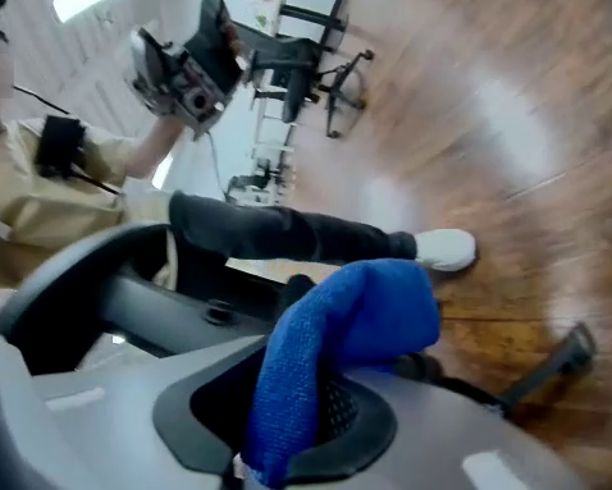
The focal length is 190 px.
**Question:** what depth is the point at x=354, y=168 at
Answer in a sentence.
**Answer:** The distance between the camera and the point at x=354, y=168 comes out to 1.087 metres.

**Question:** How far from the camera would you say the point at x=305, y=86 is? Answer in a sentence.
**Answer:** In camera coordinates, the point at x=305, y=86 has a depth of 0.968 metres.

**Question:** What's the z-distance of the point at x=448, y=353 from the camera? Answer in a sentence.
**Answer:** The distance from the camera to the point at x=448, y=353 is 0.412 metres.

**Question:** Would you say the point at x=416, y=238 is behind the point at x=313, y=155, depth-wise, from the camera's view?
**Answer:** no

**Question:** At what distance from the camera does the point at x=352, y=149 appear? Answer in a sentence.
**Answer:** The point at x=352, y=149 appears at a camera distance of 1.127 metres.

**Question:** the depth at the point at x=398, y=136? Answer in a sentence.
**Answer:** The camera sees the point at x=398, y=136 at a depth of 0.729 metres.

**Question:** Let me check the distance from the point at x=305, y=86 to the point at x=448, y=353. Answer in a sentence.
**Answer:** The point at x=305, y=86 and the point at x=448, y=353 are 1.390 metres apart.

